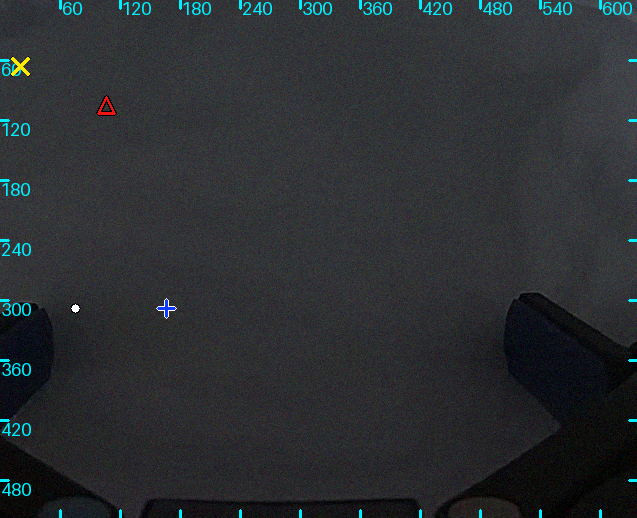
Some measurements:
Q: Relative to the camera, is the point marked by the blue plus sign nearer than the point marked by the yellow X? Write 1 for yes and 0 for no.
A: 1
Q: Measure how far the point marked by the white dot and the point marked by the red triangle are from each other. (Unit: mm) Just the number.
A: 60
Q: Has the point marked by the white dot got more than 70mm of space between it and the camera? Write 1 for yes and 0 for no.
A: 1
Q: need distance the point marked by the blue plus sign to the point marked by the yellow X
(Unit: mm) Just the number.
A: 90
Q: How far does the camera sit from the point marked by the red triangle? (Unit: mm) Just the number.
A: 173
